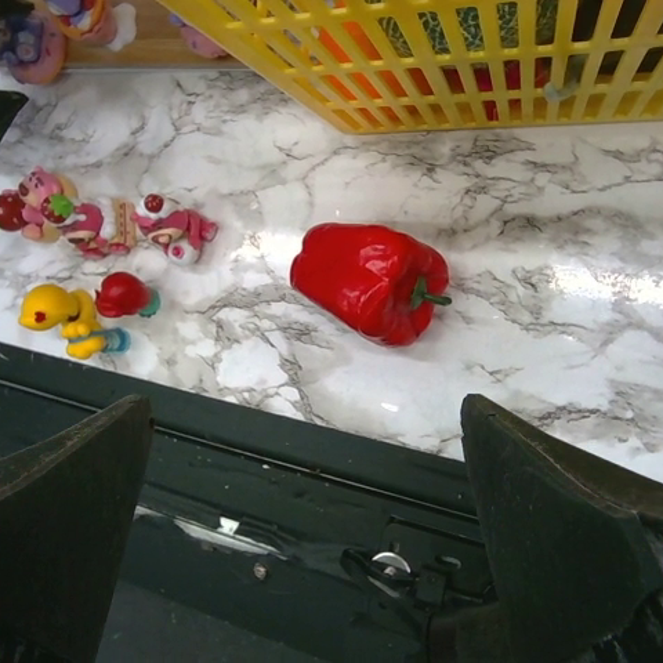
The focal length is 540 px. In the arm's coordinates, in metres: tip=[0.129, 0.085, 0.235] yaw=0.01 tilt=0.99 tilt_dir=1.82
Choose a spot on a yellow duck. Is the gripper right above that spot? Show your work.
Yellow duck: pixel (50, 307)
Where the gripper would land: (434, 388)
Error right in the picture ≈ -0.283 m
Error up in the picture ≈ 0.064 m
Picture right, in the arm's axes = (cos(yaw), sin(yaw)) = (cos(0.01), sin(0.01)) = (1.000, 0.010)
Picture up, in the arm's axes = (-sin(yaw), cos(yaw)) = (-0.010, 1.000)
Move = error right × picture right + error up × picture up = -0.283 × (1.000, 0.010) + 0.064 × (-0.010, 1.000) = (-0.284, 0.061) m
New position = tip + move = (0.129, 0.085) + (-0.284, 0.061) = (-0.155, 0.146) m
Distance to move = √((-0.284)² + 0.061²) = 0.290 m
Lined up (within 0.02 m)? 0.290 ≥ 0.02, so no
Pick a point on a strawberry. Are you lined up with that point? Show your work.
Strawberry: pixel (4, 210)
Where the gripper would land: (434, 388)
Error right in the picture ≈ -0.331 m
Error up in the picture ≈ 0.145 m
Picture right, in the arm's axes = (cos(yaw), sin(yaw)) = (cos(0.01), sin(0.01)) = (1.000, 0.010)
Picture up, in the arm's axes = (-sin(yaw), cos(yaw)) = (-0.010, 1.000)
Move = error right × picture right + error up × picture up = -0.331 × (1.000, 0.010) + 0.145 × (-0.010, 1.000) = (-0.332, 0.142) m
New position = tip + move = (0.129, 0.085) + (-0.332, 0.142) = (-0.203, 0.227) m
Distance to move = √((-0.332)² + 0.142²) = 0.361 m
Lined up (within 0.02 m)? 0.361 ≥ 0.02, so no
